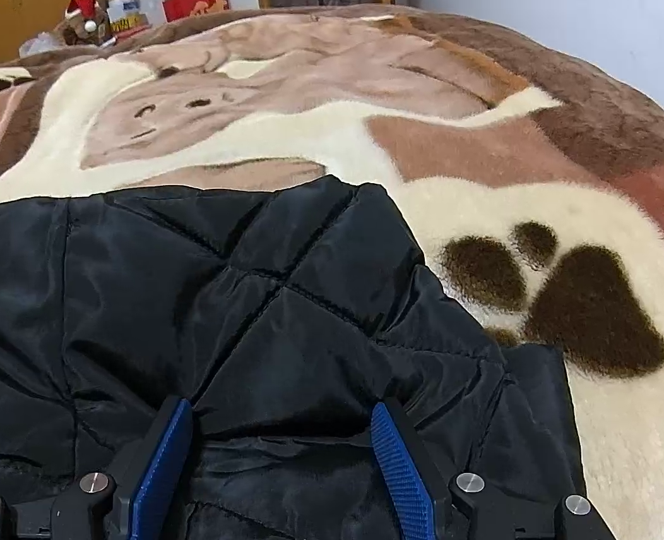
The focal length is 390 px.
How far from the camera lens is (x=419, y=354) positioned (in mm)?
119

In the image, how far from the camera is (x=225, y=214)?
13.6 cm

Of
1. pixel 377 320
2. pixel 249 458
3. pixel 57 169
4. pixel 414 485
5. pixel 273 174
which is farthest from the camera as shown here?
pixel 57 169

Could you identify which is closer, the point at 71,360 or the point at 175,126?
the point at 71,360

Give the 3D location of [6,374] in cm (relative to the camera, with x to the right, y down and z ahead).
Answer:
(-10.5, 3.2, 9.0)

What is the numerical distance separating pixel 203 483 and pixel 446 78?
44.6cm

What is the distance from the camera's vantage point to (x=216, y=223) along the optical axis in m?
0.134

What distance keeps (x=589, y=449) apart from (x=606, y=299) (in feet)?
0.245

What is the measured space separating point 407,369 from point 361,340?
17mm

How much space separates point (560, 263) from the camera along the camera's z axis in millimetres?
173

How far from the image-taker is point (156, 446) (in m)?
0.076

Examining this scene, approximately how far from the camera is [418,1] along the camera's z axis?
6.744 feet

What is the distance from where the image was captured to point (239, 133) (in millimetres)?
329

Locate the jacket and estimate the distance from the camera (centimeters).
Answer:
(159, 297), 11.5 centimeters

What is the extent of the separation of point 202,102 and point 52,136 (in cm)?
22.2

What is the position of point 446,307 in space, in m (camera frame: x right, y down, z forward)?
(0.040, 0.013, 0.132)

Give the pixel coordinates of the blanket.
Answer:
(631, 190)

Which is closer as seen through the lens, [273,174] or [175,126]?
[273,174]

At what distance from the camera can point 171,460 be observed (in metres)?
0.079
